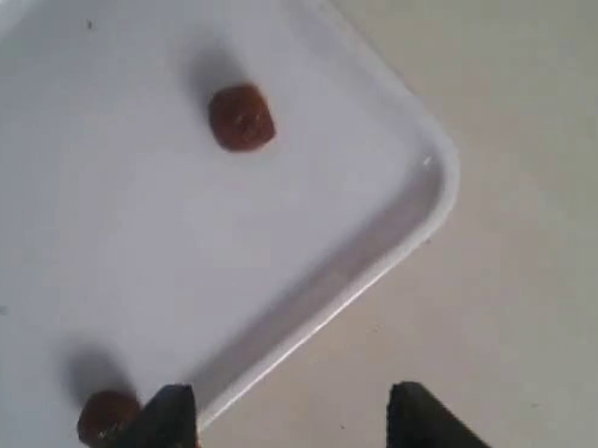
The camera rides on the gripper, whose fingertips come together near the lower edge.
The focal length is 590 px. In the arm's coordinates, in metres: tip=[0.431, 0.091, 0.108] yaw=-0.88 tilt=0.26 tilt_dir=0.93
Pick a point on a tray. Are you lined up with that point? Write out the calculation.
Tray: pixel (93, 250)
Spot straight below the gripper: (304, 317)
Offset right in the picture: about -0.088 m
Offset up in the picture: about 0.024 m
Picture right, in the arm's axes = (cos(yaw), sin(yaw)) = (cos(-0.88), sin(-0.88)) = (0.637, -0.771)
Picture up, in the arm's axes = (-sin(yaw), cos(yaw)) = (0.771, 0.637)
Move = offset right * picture right + offset up * picture up = -0.088 * (0.637, -0.771) + 0.024 * (0.771, 0.637) = (-0.038, 0.083) m
Goal = tip + move = (0.431, 0.091) + (-0.038, 0.083) = (0.393, 0.174) m
Length of the move = sqrt((-0.038)^2 + 0.083^2) = 0.091 m
Lined up (within 0.02 m)? 0.091 >= 0.02, so no
